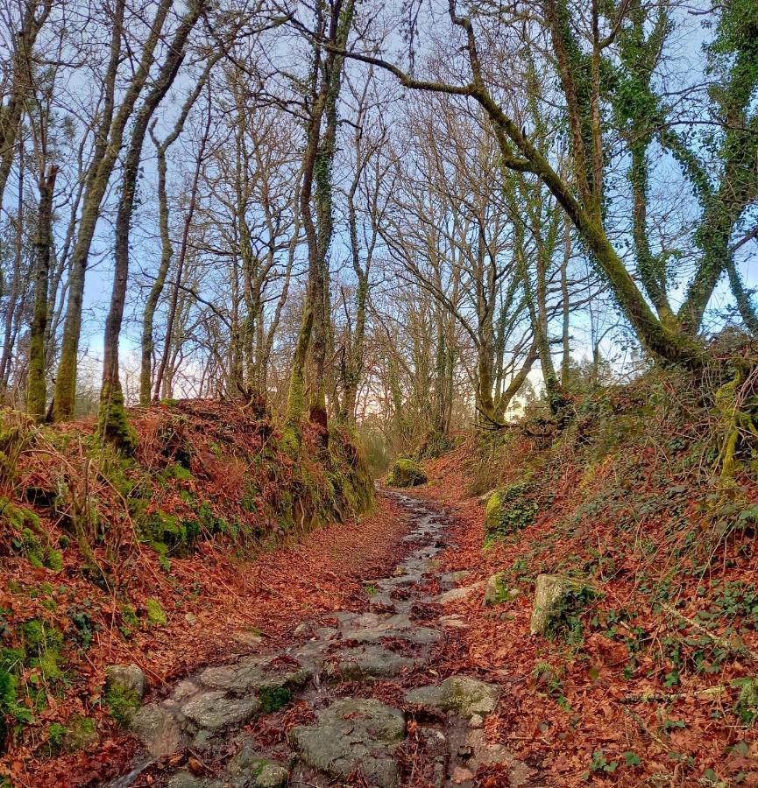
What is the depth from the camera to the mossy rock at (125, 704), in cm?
368.0
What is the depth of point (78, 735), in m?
3.312
